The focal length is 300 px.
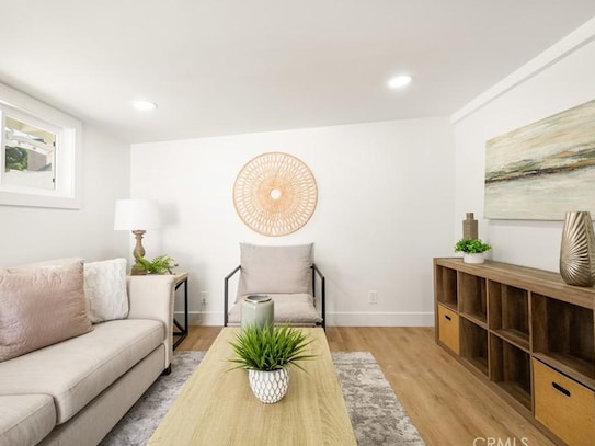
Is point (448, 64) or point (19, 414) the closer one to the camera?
point (19, 414)

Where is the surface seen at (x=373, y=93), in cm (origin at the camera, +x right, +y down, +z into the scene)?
(61, -105, 241)

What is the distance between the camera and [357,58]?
6.06 ft

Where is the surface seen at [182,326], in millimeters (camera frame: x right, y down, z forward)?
(-1258, 1122, 3218)

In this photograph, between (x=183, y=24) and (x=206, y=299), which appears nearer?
(x=183, y=24)

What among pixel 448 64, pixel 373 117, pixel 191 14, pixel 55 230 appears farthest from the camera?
pixel 373 117

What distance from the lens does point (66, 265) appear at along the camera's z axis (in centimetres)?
187

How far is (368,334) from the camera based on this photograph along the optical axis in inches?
117

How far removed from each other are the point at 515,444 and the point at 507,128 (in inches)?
81.9

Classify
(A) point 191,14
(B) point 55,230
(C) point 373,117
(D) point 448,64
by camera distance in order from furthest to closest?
1. (C) point 373,117
2. (B) point 55,230
3. (D) point 448,64
4. (A) point 191,14

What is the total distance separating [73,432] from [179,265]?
212 cm

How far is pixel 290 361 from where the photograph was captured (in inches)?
44.5

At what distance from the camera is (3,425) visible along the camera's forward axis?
3.23 ft

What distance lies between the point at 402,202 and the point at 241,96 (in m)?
1.93

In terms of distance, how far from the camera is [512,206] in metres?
2.24

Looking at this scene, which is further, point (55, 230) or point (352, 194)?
point (352, 194)

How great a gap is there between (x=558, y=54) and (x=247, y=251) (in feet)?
8.85

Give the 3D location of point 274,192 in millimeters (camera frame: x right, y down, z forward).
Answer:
(-252, -332, 3196)

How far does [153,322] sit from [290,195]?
5.86 feet

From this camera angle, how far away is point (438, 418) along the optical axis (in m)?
1.72

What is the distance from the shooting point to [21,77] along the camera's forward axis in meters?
1.84

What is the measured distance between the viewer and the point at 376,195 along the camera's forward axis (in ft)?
10.5

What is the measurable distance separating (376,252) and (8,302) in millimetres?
2860
